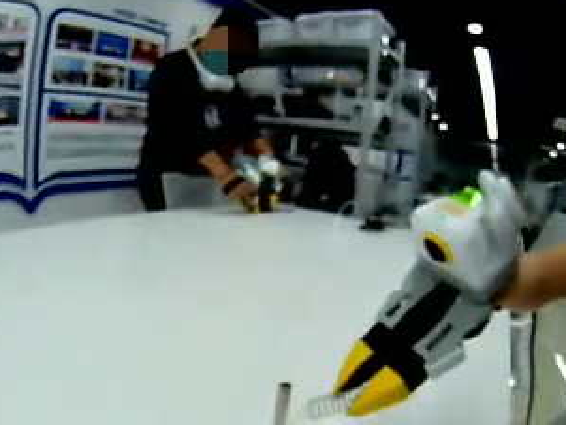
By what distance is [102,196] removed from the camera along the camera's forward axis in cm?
239.5

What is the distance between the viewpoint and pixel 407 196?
309.7 cm

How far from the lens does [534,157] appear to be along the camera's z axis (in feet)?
13.309

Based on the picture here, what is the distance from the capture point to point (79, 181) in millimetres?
2231

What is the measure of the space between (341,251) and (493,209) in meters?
0.882

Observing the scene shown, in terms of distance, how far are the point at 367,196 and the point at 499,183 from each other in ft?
6.423

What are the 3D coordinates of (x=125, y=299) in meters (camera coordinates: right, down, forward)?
(-0.246, 0.131, 0.575)

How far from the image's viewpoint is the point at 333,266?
0.946 meters

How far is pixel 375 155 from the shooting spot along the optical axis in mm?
2321

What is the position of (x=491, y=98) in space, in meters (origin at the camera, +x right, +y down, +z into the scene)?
(2.511, -1.487, 4.238)

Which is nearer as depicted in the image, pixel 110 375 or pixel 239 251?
pixel 110 375

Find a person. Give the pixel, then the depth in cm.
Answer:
(200,123), 149.2 cm

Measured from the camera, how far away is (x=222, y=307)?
0.602 meters

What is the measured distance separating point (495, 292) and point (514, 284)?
25 millimetres

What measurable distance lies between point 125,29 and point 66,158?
0.956m

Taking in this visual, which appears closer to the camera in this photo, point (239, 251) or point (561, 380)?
point (239, 251)

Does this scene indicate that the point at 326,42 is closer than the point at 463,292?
No

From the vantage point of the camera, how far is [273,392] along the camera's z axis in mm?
389
